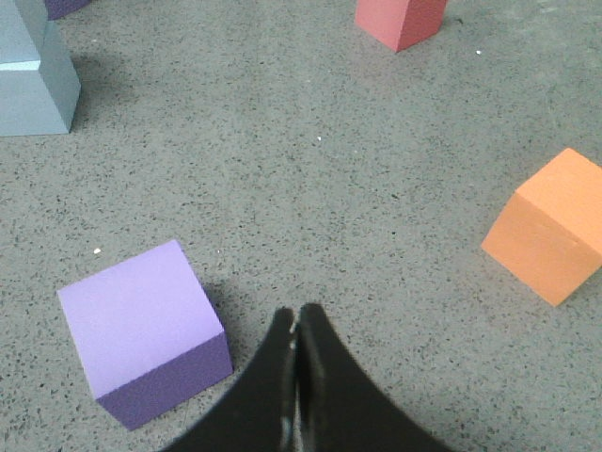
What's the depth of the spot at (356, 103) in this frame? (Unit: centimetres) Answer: 40.8
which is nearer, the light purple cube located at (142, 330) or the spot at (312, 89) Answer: light purple cube located at (142, 330)
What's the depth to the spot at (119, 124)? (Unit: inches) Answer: 14.9
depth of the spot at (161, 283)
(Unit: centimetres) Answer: 23.2
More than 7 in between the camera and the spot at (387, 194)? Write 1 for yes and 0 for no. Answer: 1
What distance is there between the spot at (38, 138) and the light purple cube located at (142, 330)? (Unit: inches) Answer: 8.9
